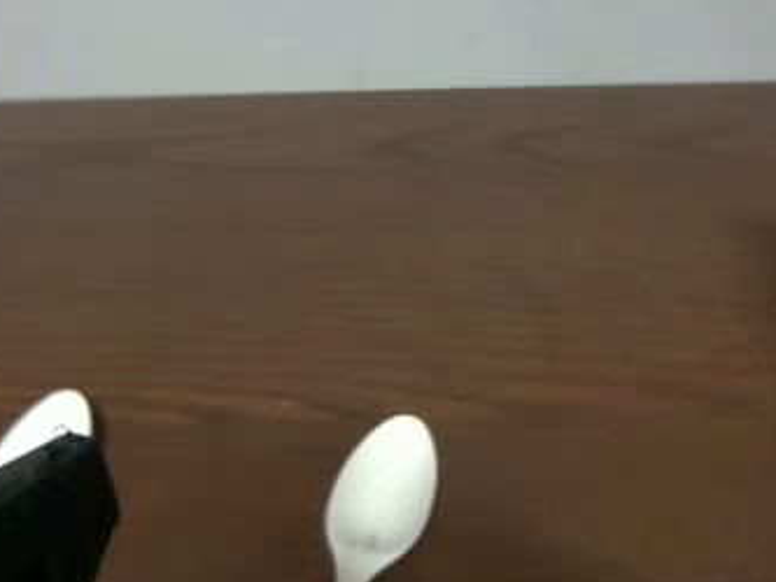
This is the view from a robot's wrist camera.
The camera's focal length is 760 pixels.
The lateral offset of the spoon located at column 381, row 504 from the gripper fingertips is 27mm to the left.
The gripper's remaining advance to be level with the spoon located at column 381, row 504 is 133mm.
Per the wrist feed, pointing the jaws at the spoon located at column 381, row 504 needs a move down.
